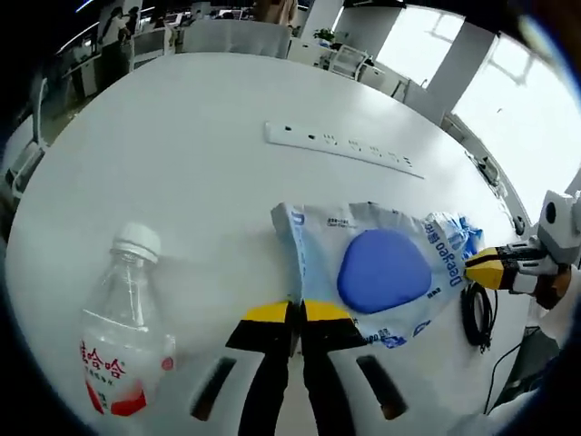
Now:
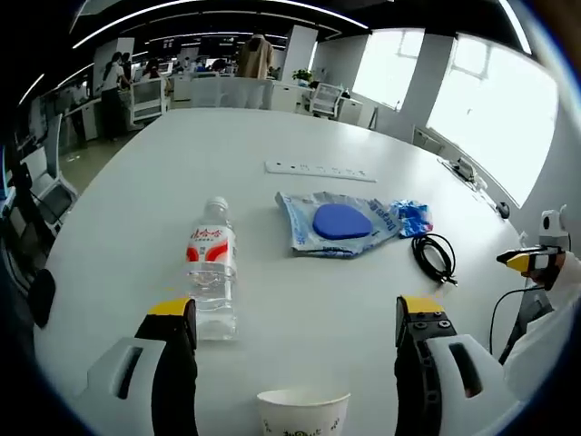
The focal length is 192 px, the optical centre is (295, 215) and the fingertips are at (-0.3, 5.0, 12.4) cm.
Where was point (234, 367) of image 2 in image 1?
out of view
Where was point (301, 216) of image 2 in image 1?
[318, 260]
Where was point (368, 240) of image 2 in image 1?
[423, 309]
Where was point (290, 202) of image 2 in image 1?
[303, 224]
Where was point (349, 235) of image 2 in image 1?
[397, 302]
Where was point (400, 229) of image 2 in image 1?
[464, 282]
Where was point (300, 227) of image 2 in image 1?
[311, 287]
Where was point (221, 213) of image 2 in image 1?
[140, 273]
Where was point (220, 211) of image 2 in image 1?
[135, 269]
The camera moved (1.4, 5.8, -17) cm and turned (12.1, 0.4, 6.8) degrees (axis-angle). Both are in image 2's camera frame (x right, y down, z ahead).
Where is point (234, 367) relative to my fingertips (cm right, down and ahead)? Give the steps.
Match in image 1: out of view, so can't triangulate
Depth by eye ≈ 13.5 cm
Right of the camera ≈ -5.9 cm
Down from the camera ≈ 14.6 cm
From the fingertips = (right, down, depth) - fingertips = (-5.9, 14.6, 13.5) - (-0.3, 5.0, 12.4) = (-5.6, 9.6, 1.1) cm
Between the fingers? no
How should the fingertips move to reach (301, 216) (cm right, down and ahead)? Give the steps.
Match in image 1: (318, 260)
Lens distortion: small
Without the rotation = (318, 260) rotated by (-12.1, -0.4, -6.8) degrees = (326, 302)
Shift in y = 302 - 216 = 86 px
Pixels from centre = 302 - 215 = 87 px
Depth = (focal length × move down - pixels from centre × move ahead) / shift = (192 × 5.8 - 87 × (-17)) / 86 = (1113.6 - (-1479)) / 86 = 2592.6 / 86 = 30.1 cm
Right of the camera = (x - centre x) × depth / focal length = (301 - 295) × 30.1 / 192 = 0.9 cm
Down from the camera = (y - centre y) × depth / focal length = (216 - 215) × 30.1 / 192 = 0.2 cm
From the fingertips = (right, down, depth) - fingertips = (0.9, 0.2, 30.1) - (-0.3, 5.0, 12.4) = (1.2, -4.8, 17.7) cm
Between the fingers? no
